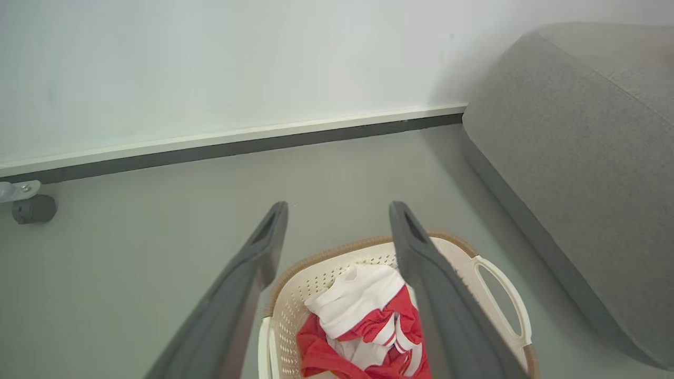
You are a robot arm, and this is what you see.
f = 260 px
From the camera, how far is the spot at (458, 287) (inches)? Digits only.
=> 2.9
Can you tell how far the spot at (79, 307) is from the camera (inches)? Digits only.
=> 15.2
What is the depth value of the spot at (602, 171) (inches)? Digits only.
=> 13.1
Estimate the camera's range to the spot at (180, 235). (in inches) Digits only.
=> 18.7
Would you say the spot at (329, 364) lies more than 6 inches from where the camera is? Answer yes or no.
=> Yes.
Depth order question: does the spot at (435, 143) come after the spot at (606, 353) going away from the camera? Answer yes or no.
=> Yes.
